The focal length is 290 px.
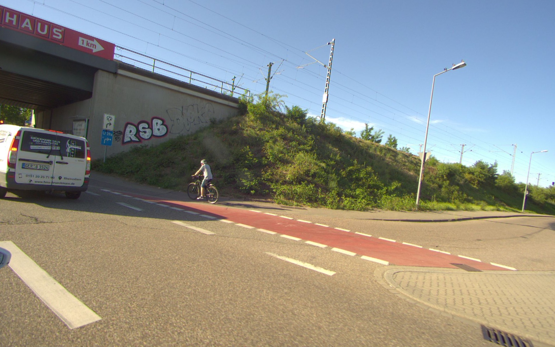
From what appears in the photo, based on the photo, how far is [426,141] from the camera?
1799cm

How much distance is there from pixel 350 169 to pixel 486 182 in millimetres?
37848

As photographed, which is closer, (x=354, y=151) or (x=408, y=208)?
(x=408, y=208)

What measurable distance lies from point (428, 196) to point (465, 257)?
2112 cm

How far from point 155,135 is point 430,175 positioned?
29671 mm

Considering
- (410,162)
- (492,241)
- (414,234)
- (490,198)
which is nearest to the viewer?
(414,234)

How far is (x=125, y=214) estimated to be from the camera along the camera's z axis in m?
7.17

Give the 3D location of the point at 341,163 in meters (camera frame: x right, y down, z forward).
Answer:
(4.76, -1.29, 21.65)

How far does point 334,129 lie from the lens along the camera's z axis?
26.4 metres

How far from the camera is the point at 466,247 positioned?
29.3 ft

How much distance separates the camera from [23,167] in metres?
6.50

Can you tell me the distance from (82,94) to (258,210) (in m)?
18.3

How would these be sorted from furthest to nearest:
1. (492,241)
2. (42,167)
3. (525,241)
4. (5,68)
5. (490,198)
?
(490,198), (5,68), (525,241), (492,241), (42,167)

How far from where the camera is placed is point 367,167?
2524 centimetres

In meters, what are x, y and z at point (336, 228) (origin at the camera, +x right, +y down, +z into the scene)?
(1.90, 1.47, 9.34)

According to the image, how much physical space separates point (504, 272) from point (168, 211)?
8691 mm

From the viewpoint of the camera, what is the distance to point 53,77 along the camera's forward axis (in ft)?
58.5

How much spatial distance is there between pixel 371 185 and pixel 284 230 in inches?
562

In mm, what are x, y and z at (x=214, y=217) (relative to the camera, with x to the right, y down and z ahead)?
(-1919, 1021, 8476)

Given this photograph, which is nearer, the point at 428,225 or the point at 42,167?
the point at 42,167

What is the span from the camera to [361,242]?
7574 mm

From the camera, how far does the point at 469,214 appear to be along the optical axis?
19886 millimetres

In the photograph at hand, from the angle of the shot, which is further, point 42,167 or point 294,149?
point 294,149
